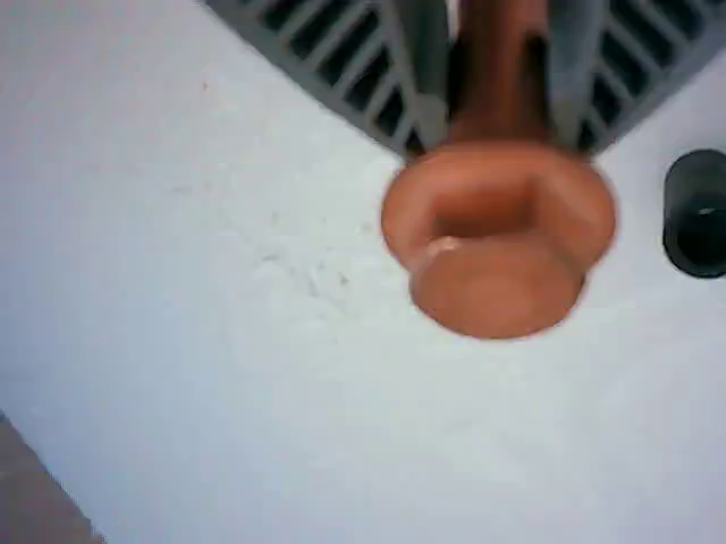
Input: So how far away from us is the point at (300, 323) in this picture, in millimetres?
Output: Around 252mm.
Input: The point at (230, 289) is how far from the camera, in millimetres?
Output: Around 247mm.
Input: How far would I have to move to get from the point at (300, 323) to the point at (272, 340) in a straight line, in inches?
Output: Around 0.6in.
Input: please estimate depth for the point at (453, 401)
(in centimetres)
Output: Around 26.0cm.
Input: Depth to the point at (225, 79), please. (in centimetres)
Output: Around 27.6cm.
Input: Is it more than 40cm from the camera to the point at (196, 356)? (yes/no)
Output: No.
